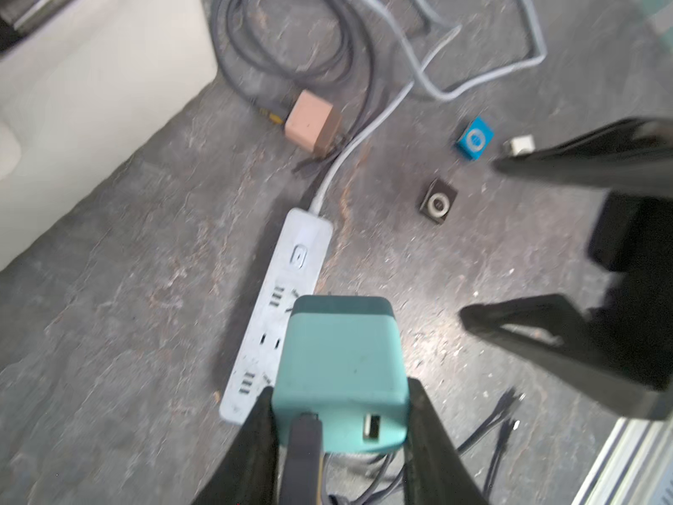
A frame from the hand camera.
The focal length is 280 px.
Input: Which of these is closer to the viewer: the grey power strip at (301,245) or the teal charger at (340,349)?
Output: the teal charger
Input: Find how much deeper the spot at (473,432) is than the spot at (438,438) in this image.
Output: 234 mm
Input: depth check: the spot at (499,407) vs the spot at (10,354), which is farther
Output: the spot at (499,407)
